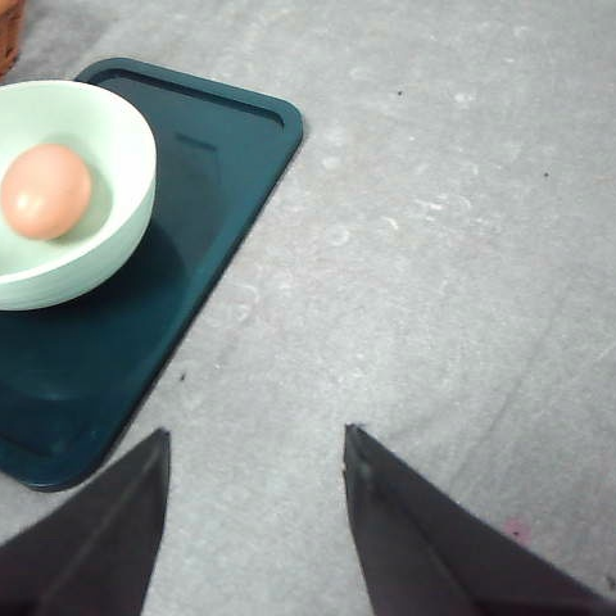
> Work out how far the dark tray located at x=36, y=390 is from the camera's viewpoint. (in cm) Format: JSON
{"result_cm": 27.7}
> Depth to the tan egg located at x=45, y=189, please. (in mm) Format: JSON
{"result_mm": 295}
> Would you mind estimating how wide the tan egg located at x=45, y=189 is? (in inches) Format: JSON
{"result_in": 1.7}
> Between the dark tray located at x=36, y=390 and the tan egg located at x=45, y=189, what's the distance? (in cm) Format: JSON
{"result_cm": 10.1}
